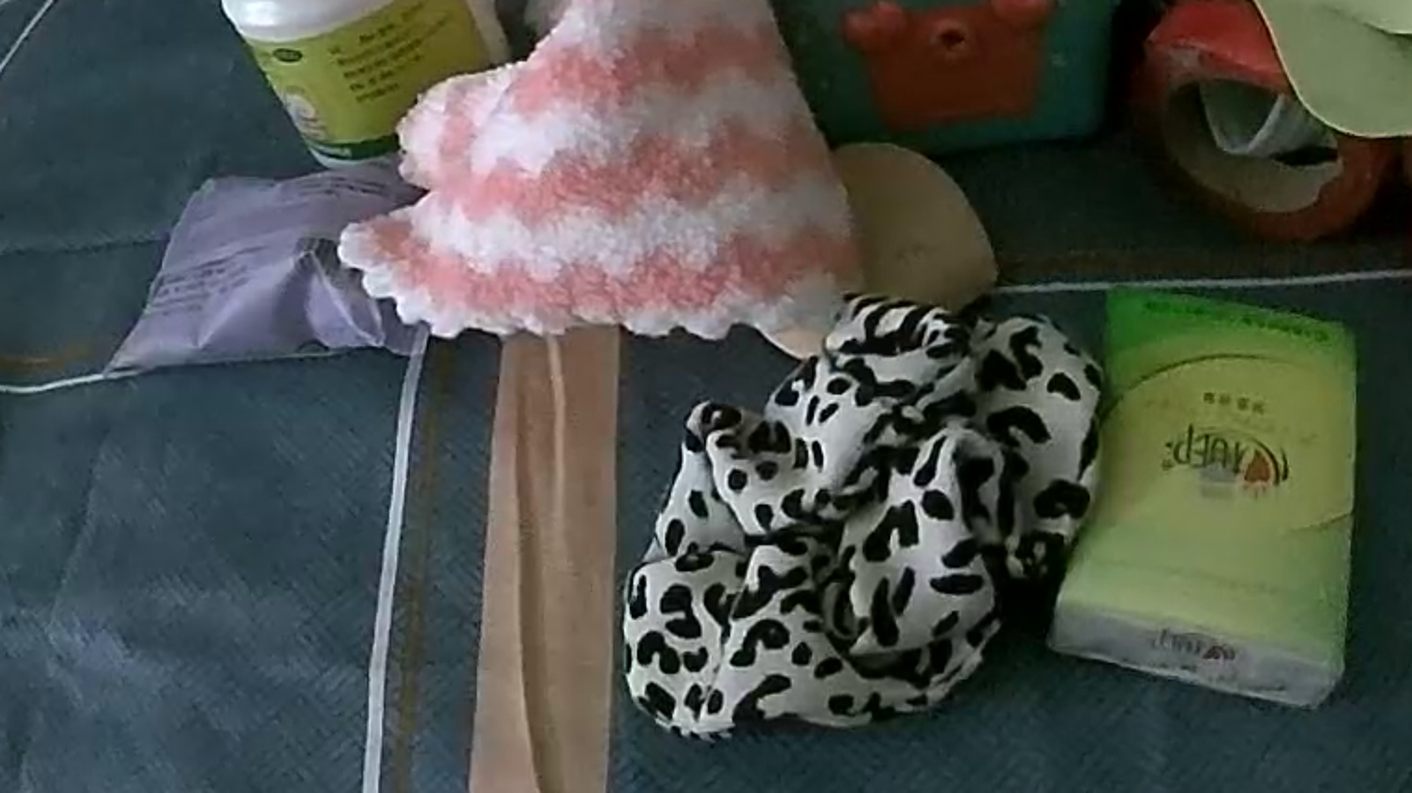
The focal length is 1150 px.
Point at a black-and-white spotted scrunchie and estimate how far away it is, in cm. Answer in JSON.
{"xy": [854, 518], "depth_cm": 18.4}
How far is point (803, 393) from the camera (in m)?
0.194
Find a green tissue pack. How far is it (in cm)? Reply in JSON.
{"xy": [1206, 497], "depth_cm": 17.3}
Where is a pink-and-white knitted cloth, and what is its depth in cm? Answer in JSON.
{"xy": [602, 129], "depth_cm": 18.9}
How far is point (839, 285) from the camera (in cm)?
20.7
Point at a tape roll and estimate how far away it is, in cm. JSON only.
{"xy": [1273, 129], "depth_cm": 20.5}
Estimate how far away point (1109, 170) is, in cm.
24.2
